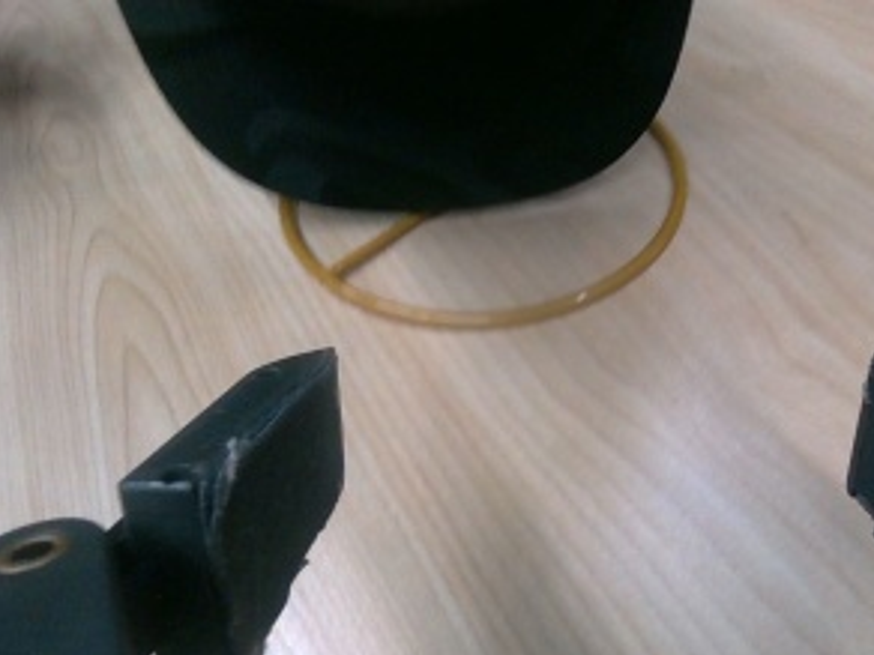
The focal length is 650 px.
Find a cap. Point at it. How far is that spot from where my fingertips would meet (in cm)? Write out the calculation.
Where the fingertips would meet: at (582, 408), depth ≈ 11.2 cm
Cap: at (411, 91), depth ≈ 21.0 cm
Ahead = object depth − fingertip depth = 21.0 − 11.2 = 9.8 cm
Right of the fingertips ≈ -4.7 cm
Down from the fingertips ≈ -9.5 cm
Distance = √(ahead² + right² + down²) = √(9.8² + (-4.7)² + (-9.5)²) = 14.4 cm
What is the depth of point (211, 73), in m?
0.200
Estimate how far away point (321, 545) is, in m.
0.169
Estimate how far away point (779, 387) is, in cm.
19.5
